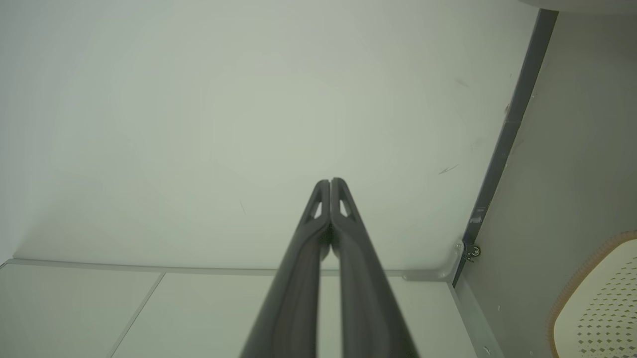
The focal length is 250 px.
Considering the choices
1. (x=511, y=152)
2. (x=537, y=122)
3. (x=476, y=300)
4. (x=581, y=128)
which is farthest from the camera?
(x=476, y=300)

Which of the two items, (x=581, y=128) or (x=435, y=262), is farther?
(x=435, y=262)

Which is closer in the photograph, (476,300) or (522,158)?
(522,158)

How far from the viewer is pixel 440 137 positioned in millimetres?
729

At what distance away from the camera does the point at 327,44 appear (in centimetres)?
60.9

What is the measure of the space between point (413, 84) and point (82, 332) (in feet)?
4.37

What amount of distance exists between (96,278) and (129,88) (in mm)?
843

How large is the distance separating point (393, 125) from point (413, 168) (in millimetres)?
168

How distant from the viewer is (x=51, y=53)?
2.027 ft

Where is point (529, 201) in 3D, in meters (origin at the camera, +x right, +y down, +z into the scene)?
(0.582, 0.066, 0.659)

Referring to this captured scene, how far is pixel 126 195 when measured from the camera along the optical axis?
0.87 m

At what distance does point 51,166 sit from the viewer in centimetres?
81.2

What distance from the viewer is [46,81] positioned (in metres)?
0.66

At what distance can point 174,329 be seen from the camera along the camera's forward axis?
32.77 inches

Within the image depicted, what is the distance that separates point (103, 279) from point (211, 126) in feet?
2.80

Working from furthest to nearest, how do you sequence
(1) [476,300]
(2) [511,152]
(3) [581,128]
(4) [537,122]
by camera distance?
1. (1) [476,300]
2. (2) [511,152]
3. (4) [537,122]
4. (3) [581,128]

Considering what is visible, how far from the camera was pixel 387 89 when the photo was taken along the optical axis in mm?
664

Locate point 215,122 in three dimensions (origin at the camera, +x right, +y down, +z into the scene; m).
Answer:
(-0.299, -0.161, 0.723)

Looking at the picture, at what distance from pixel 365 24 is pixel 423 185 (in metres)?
0.52

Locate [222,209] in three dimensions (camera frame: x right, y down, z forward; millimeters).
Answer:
(-346, 116, 895)

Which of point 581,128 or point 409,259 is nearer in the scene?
point 581,128

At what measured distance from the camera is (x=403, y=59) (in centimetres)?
62.3

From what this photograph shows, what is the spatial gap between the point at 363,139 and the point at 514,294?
650 millimetres
